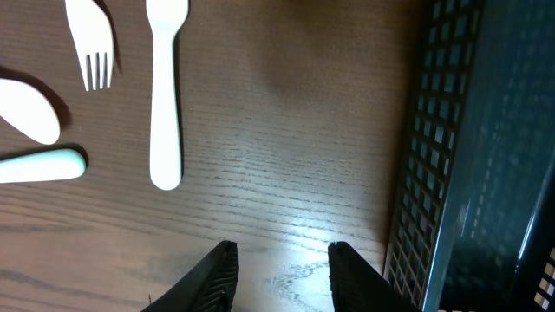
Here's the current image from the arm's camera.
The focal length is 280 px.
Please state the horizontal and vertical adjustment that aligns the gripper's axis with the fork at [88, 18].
119 millimetres left, 73 millimetres up
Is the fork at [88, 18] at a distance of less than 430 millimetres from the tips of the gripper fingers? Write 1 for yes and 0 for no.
1
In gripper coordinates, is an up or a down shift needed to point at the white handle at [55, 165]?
down
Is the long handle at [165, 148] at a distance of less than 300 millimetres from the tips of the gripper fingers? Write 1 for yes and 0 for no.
1
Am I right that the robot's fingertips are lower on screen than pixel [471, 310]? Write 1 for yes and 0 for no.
0
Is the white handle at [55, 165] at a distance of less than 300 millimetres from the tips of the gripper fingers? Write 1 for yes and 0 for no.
1
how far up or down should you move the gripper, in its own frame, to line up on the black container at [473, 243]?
78 millimetres down
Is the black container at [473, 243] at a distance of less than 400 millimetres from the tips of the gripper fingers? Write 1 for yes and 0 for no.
1
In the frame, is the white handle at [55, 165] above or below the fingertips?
above
